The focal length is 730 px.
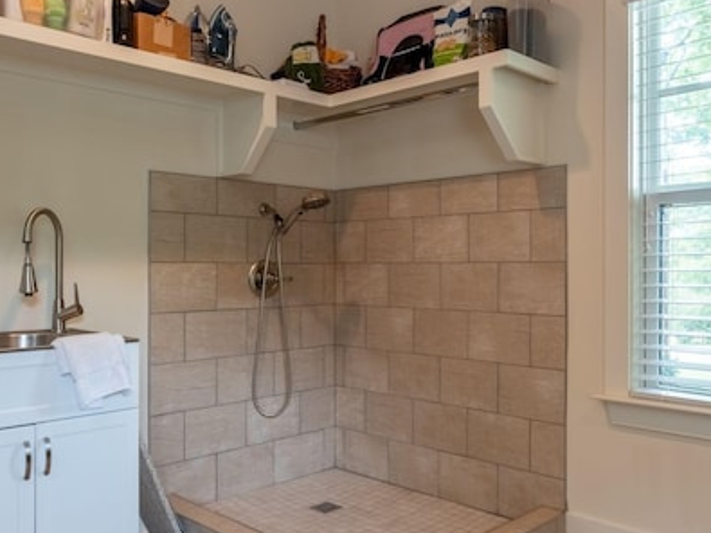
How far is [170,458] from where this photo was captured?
9.89ft

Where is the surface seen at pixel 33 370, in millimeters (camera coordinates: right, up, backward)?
(-944, -305, -2204)

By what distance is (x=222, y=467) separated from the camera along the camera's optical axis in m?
3.18

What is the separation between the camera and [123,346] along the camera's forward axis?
2.35 m

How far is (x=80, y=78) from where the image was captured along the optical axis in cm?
280

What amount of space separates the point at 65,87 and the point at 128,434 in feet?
4.27

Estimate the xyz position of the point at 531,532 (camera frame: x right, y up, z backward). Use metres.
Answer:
(0.63, -0.95, -2.58)

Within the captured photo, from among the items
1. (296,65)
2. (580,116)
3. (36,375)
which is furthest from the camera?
(296,65)

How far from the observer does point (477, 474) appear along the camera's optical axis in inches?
118

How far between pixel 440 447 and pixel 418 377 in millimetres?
320

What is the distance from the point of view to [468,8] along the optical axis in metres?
2.79

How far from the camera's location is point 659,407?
96.4 inches

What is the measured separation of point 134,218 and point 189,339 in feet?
1.79

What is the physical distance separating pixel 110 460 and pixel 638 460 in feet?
5.87

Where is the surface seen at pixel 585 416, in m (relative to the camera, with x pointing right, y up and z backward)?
(0.86, -0.56, -2.68)

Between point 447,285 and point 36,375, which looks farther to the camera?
point 447,285

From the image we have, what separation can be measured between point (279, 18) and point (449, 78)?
1.12 meters

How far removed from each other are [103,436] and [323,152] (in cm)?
180

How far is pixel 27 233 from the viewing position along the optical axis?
8.60 ft

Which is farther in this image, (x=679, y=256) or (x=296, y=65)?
(x=296, y=65)

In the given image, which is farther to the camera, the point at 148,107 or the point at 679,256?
the point at 148,107

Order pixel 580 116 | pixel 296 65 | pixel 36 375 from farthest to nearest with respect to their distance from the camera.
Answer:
pixel 296 65, pixel 580 116, pixel 36 375

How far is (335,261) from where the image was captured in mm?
3639
